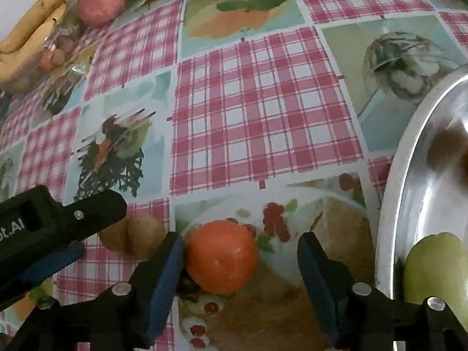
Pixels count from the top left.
Operator: Suppose the lens is sharp at the distance of the green fruit @ (440, 266). Is the orange @ (221, 248) blurry from being in front of the focus or behind the focus?
Robot: Behind the focus.
Operator: To centre the green fruit @ (440, 266) in the shot, which way should the camera pan, right or left?
Robot: Right.
Operator: In the camera image, which way should you move to go from the orange @ (221, 248) toward the green fruit @ (440, 266), left or right?
Robot: Right.
Operator: Which side should I shove the metal tray @ (435, 192) from, right or left, so it slides out of the frame across the more distant side edge?
Robot: Right.
